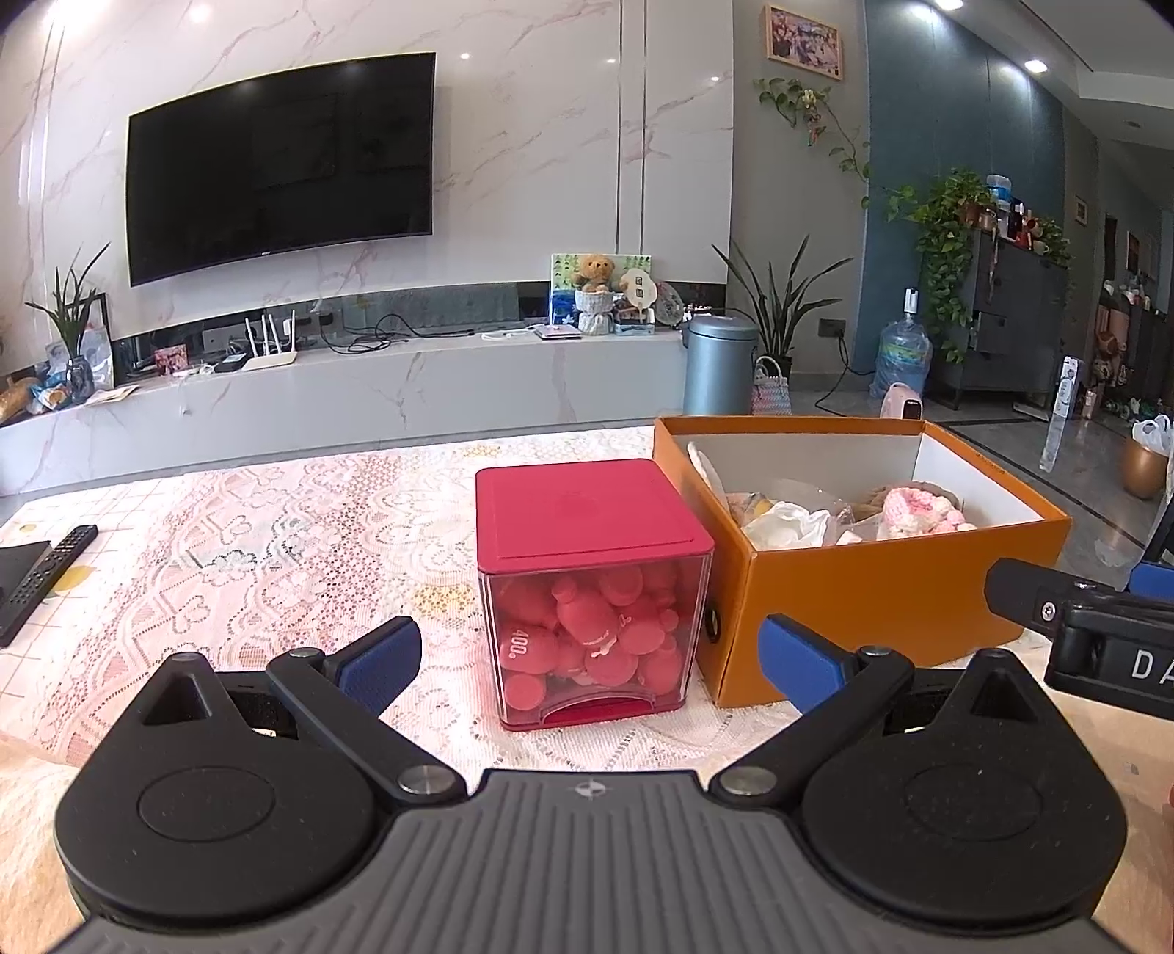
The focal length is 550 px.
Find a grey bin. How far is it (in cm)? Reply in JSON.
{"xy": [719, 365], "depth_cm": 176.9}
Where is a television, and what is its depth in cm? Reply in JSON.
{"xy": [307, 157], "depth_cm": 142.1}
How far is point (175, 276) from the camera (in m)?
1.513
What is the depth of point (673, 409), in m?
2.023
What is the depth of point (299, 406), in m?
1.649
